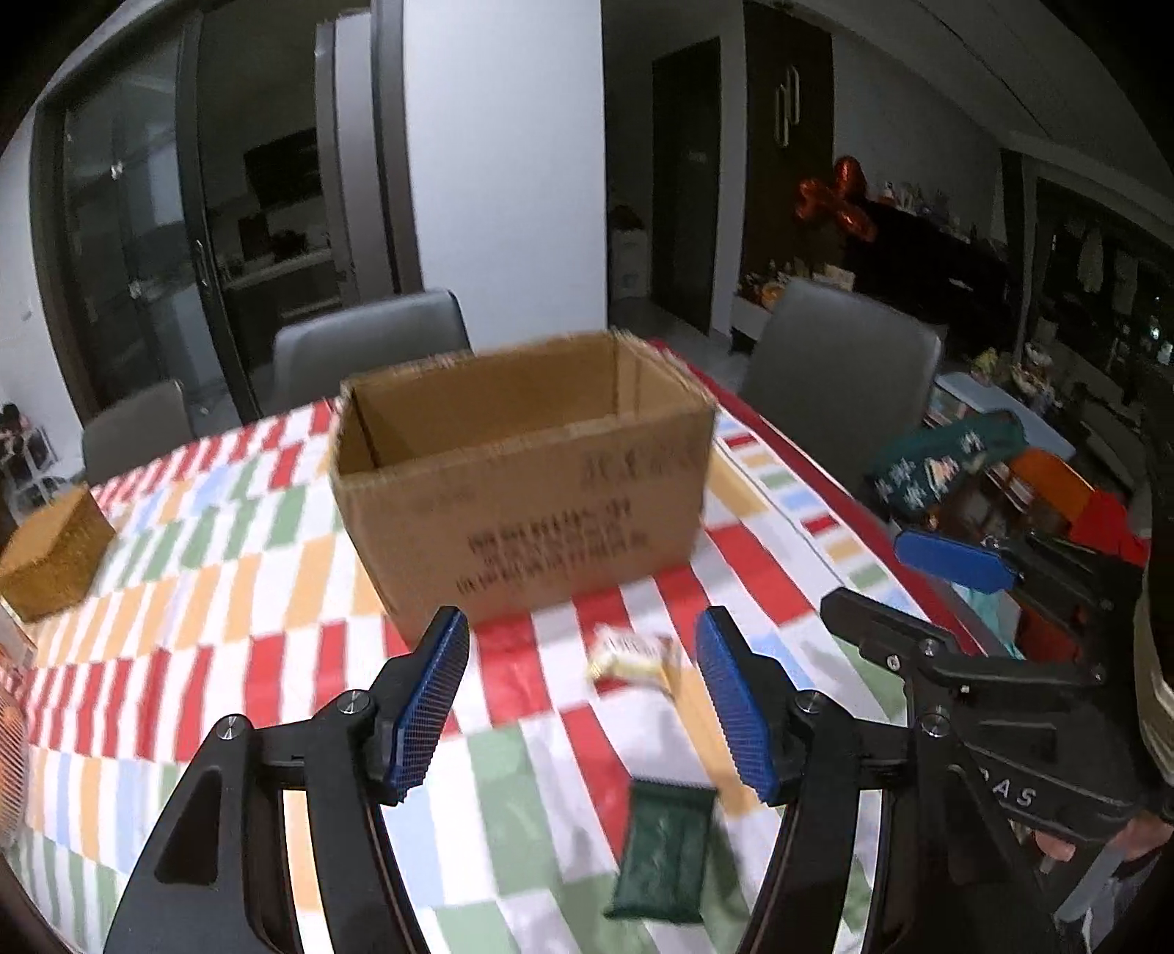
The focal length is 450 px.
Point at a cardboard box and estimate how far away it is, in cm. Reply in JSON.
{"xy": [536, 475], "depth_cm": 24.4}
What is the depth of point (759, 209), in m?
2.014
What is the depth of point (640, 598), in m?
0.339
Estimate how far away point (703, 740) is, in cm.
24.9
